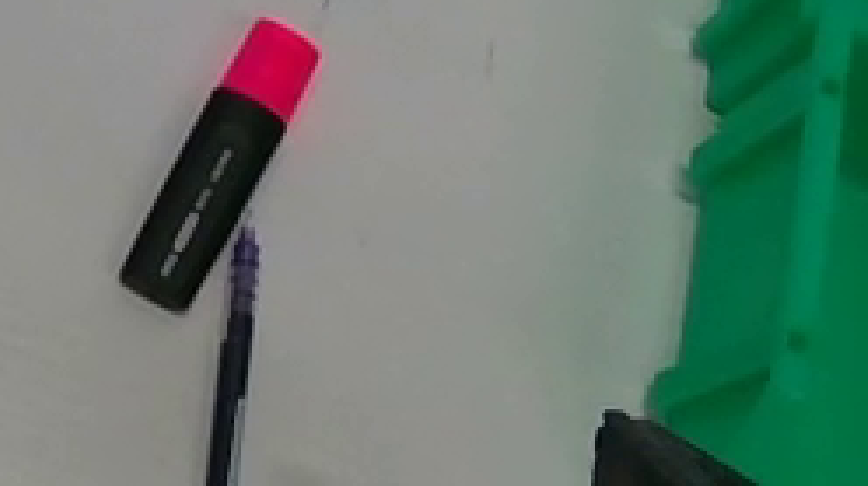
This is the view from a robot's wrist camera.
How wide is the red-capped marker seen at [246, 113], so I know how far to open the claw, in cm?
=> Around 2.7cm, I'd say.
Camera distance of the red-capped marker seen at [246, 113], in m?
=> 0.440m, roughly.
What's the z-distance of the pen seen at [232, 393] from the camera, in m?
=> 0.419m or so.
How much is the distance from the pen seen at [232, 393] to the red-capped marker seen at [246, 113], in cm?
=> Estimated: 9.0cm.
